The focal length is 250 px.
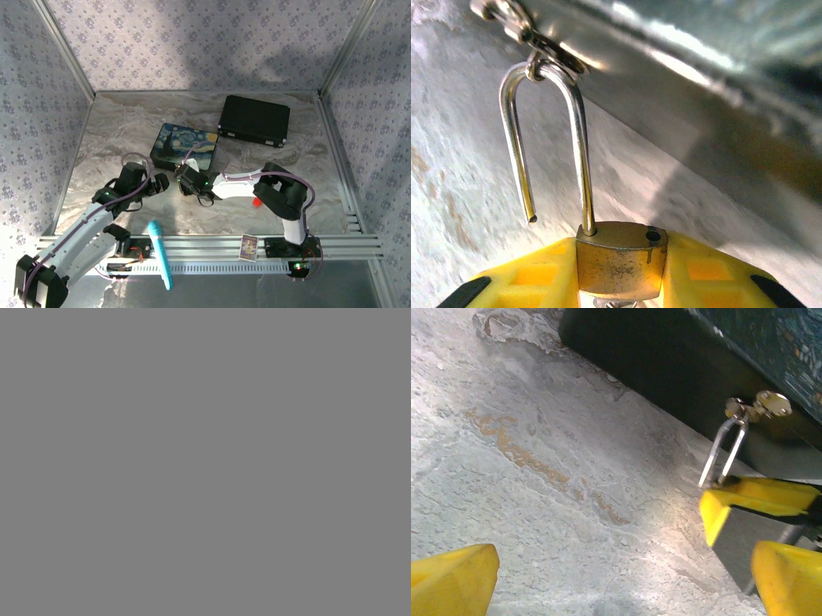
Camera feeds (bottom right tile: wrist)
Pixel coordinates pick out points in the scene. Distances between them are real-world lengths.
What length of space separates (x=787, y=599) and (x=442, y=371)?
188mm

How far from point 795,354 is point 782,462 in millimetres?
88

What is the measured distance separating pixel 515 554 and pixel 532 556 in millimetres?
10

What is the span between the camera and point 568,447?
0.168m

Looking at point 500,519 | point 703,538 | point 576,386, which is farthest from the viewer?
point 703,538

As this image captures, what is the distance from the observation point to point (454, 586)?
7.1 cm

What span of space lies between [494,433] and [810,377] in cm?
18.3

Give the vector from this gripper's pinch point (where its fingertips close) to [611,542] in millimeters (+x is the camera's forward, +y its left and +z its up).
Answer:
(84, 7, -21)

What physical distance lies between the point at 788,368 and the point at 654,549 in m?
0.144

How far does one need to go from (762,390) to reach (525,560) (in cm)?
16.6

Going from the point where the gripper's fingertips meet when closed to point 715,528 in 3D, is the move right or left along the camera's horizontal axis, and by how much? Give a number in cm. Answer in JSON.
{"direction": "right", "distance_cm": 6.1}

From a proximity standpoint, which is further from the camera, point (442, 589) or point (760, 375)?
point (760, 375)

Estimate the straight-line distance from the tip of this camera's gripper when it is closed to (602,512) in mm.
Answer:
83

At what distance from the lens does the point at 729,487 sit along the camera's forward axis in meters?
0.203

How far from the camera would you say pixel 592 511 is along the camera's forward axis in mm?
172

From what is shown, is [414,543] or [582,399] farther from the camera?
[582,399]

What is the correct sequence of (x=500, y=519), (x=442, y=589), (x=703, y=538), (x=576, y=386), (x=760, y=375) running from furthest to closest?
1. (x=703, y=538)
2. (x=576, y=386)
3. (x=500, y=519)
4. (x=760, y=375)
5. (x=442, y=589)

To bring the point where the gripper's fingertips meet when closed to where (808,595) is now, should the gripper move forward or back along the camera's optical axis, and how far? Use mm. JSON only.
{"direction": "back", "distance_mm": 26}

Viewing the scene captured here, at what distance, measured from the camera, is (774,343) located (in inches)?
5.01

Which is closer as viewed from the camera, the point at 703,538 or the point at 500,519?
the point at 500,519

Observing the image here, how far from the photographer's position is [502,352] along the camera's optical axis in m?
0.154

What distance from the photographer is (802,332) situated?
13.9 cm

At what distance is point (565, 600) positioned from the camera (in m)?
0.161

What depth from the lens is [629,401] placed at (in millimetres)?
188

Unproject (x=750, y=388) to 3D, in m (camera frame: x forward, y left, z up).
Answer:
(0.133, -0.070, 0.039)

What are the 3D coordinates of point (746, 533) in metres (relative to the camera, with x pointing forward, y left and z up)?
(0.148, -0.074, -0.042)

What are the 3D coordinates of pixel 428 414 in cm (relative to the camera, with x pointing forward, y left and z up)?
(13.7, 10.5, 2.6)
